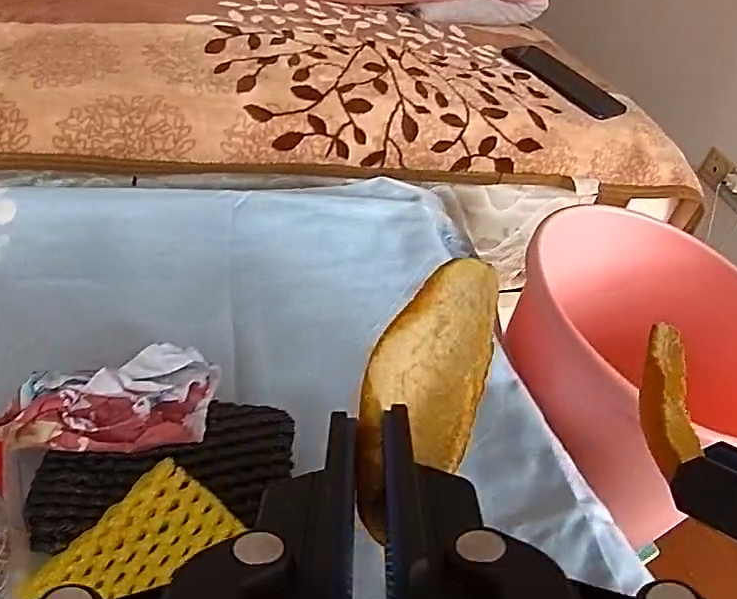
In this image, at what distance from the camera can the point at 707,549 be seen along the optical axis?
83.4 centimetres

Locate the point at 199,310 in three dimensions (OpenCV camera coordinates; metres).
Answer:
(-0.084, 0.006, 0.298)

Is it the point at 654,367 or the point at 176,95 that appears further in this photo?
the point at 176,95

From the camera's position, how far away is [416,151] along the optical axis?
507 millimetres

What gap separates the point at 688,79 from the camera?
1.389 metres

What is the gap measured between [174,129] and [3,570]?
341 mm

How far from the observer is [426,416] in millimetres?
125

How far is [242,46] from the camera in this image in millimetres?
501

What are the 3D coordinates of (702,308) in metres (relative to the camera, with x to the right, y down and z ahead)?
(0.261, 0.009, 0.432)

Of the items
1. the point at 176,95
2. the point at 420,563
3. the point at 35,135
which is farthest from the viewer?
the point at 176,95

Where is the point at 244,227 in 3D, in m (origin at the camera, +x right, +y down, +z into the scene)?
(-0.070, -0.040, 0.341)

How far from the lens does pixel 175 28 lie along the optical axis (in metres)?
0.495

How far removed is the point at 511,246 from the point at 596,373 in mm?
330

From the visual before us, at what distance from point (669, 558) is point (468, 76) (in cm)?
75.7

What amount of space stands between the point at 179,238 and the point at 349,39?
337mm

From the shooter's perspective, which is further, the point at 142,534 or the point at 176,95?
the point at 176,95

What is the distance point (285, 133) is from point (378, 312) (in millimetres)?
199

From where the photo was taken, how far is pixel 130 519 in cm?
18.1

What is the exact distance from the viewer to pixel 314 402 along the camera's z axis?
10.92 inches

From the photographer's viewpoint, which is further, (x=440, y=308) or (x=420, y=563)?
(x=440, y=308)

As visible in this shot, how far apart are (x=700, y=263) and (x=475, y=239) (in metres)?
0.235

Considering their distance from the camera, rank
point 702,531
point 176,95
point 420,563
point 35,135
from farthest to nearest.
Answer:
point 702,531, point 176,95, point 35,135, point 420,563

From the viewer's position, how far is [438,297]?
0.454 ft
